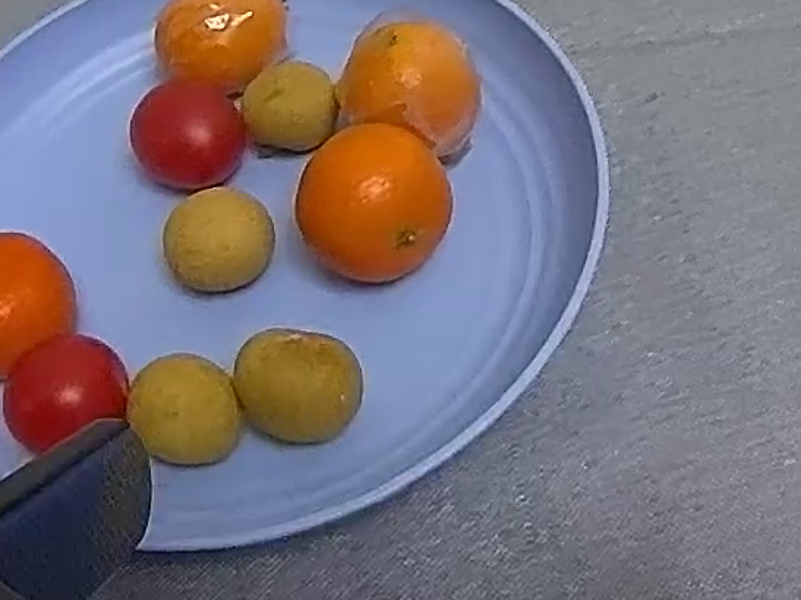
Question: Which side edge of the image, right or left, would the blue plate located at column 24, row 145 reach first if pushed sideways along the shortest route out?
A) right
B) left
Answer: B

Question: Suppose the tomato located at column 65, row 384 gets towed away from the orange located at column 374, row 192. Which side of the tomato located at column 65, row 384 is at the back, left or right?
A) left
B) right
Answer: B

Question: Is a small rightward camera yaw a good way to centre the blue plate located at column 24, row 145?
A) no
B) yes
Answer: A

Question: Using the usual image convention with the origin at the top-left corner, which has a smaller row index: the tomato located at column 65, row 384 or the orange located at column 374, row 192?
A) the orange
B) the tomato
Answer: A

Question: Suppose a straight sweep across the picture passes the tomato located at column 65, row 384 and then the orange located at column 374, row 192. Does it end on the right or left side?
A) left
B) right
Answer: B

